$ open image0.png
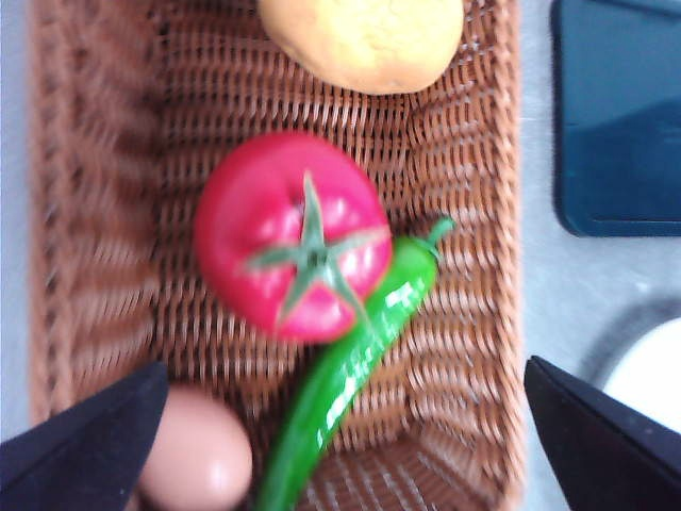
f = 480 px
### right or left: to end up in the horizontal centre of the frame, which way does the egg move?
Right

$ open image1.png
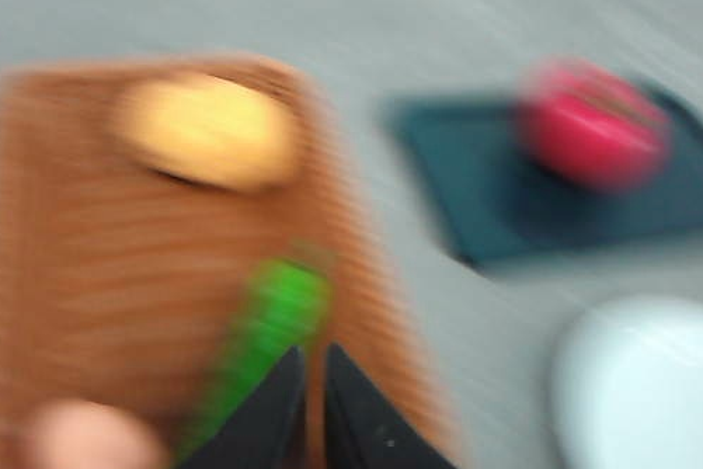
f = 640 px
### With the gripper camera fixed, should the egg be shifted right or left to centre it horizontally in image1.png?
Right

